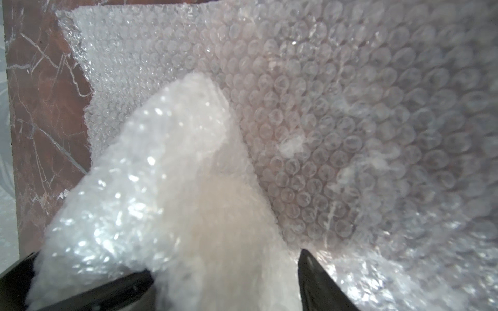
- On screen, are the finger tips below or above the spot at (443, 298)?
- above
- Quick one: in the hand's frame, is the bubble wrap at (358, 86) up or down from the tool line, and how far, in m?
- up 0.076 m
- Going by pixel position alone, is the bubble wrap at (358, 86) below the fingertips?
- no
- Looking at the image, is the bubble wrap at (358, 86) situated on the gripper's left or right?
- right
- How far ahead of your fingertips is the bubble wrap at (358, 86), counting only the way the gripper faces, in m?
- 0.050 m
